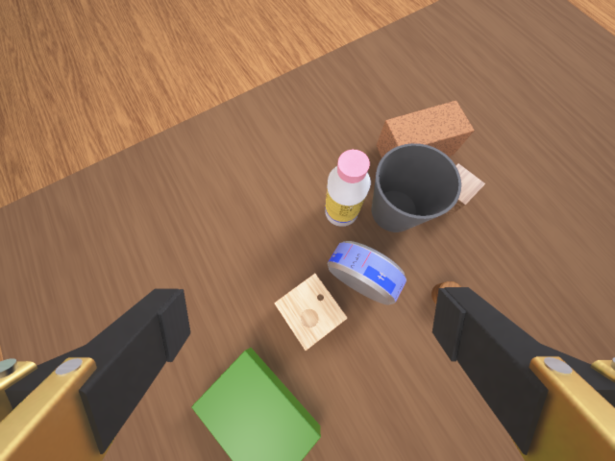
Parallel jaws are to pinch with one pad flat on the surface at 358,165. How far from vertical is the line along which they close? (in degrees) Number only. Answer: 0
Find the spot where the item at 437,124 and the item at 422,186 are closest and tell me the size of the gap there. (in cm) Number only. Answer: 1.7
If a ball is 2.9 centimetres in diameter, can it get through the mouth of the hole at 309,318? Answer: no
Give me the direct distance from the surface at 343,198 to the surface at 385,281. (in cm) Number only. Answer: 9.6
